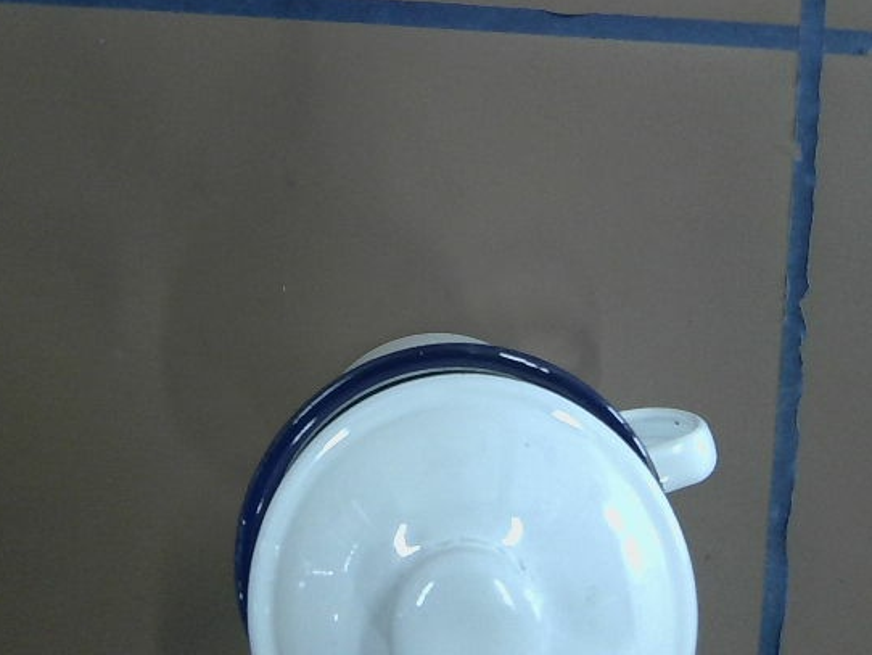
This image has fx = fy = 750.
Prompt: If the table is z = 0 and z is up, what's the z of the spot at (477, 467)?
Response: 124 millimetres

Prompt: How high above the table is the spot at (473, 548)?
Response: 129 millimetres

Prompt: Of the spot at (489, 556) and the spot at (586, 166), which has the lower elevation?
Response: The spot at (586, 166)

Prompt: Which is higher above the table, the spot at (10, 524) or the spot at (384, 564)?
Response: The spot at (384, 564)

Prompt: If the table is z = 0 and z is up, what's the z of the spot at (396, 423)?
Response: 120 millimetres

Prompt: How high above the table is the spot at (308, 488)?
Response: 120 millimetres

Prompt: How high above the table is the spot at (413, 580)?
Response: 130 millimetres

